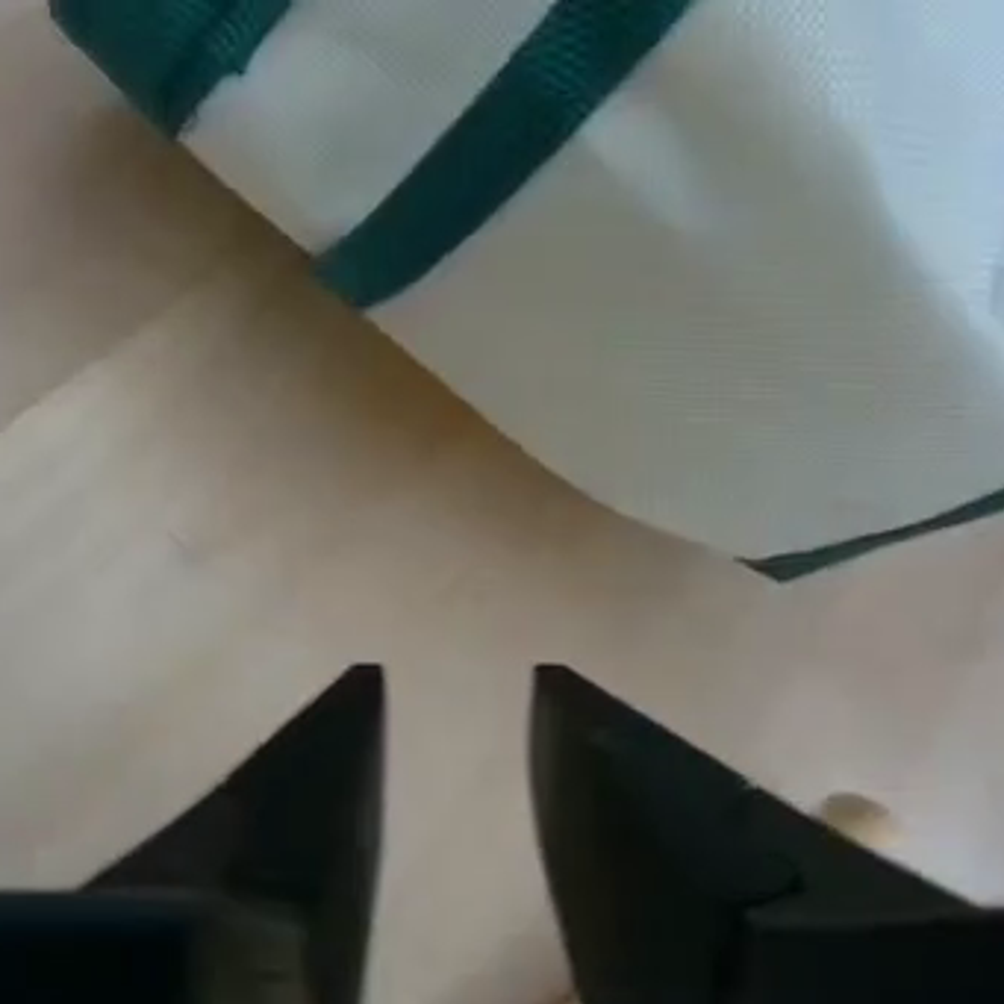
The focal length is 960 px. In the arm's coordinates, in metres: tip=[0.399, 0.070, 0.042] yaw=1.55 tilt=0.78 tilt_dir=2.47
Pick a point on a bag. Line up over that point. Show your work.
Bag: pixel (822, 254)
Going straight down, the gripper lands at: (287, 723)
Error right in the picture ~ 0.026 m
Error up in the picture ~ 0.049 m
Picture right, in the arm's axes = (cos(yaw), sin(yaw)) = (cos(1.55), sin(1.55)) = (0.021, 1.000)
Picture up, in the arm's axes = (-sin(yaw), cos(yaw)) = (-1.000, 0.021)
Move = error right * picture right + error up * picture up = 0.026 * (0.021, 1.000) + 0.049 * (-1.000, 0.021) = (-0.048, 0.027) m
Target = tip + move = (0.399, 0.070) + (-0.048, 0.027) = (0.351, 0.097) m
Length of the move = sqrt((-0.048)**2 + 0.027**2) = 0.055 m
Lined up already (within 0.02 m)? 0.055 >= 0.02, so no
